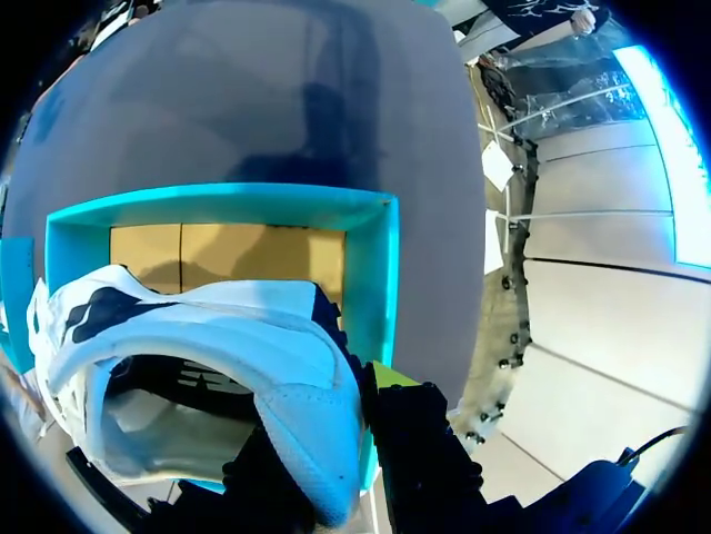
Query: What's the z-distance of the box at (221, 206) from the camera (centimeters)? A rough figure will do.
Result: 16
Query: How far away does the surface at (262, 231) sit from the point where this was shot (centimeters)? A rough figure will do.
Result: 26
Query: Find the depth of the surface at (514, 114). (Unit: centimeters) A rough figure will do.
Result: 119
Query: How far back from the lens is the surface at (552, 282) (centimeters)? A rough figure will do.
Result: 104
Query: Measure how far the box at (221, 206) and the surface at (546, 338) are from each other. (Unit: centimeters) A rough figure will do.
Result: 183
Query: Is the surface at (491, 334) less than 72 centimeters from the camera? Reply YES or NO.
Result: NO
